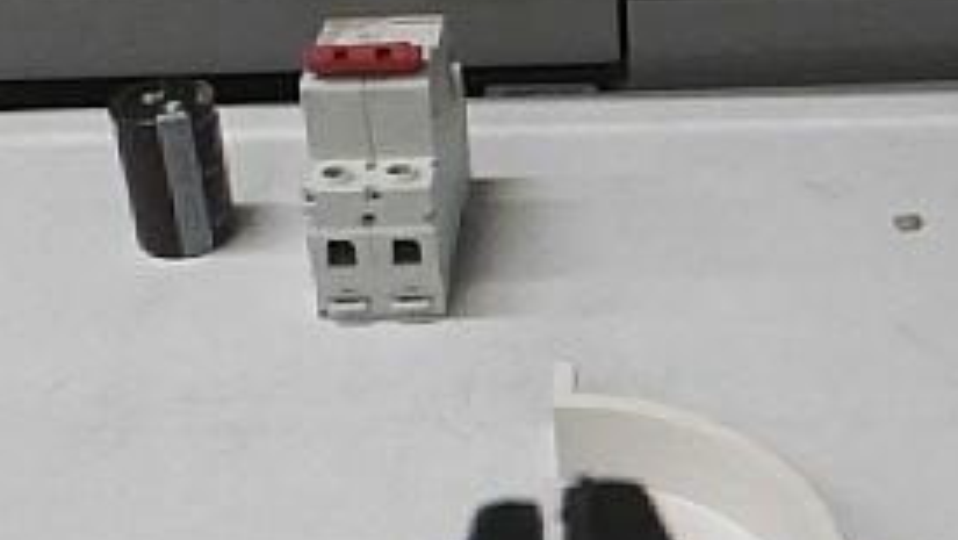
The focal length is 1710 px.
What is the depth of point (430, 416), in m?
0.43
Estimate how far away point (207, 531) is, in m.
0.40
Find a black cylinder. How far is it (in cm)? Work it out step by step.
Location: (161, 120)
Endpoints: (156, 82), (194, 252)
Apparent span = √((194 - 156)² + (252 - 82)²) = 174 px
True span ≈ 5.1 cm
Distance from the camera = focal length × true span / apparent span = 1710 × 5.1 / 174 = 50.1 cm
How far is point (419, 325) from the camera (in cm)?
46.8
